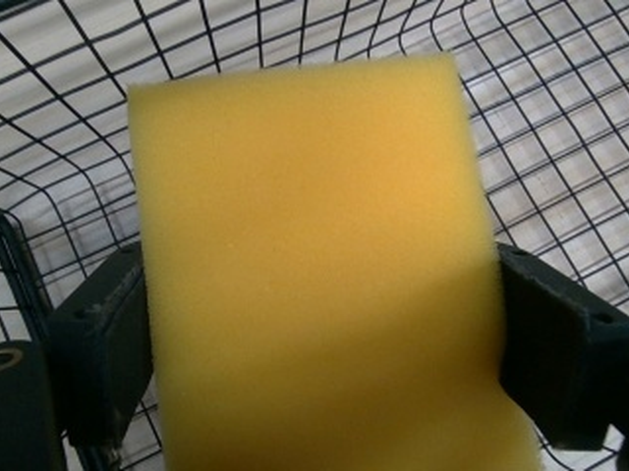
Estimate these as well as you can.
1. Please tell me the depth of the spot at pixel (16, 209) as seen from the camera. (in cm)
13.5 cm.
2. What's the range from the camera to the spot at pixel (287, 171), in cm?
7.9 cm.
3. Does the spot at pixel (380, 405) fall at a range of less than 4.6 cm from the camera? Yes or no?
No.
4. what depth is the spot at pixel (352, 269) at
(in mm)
80 mm.
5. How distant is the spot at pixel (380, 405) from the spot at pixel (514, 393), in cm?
2.5 cm.
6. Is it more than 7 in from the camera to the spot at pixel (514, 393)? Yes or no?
No.
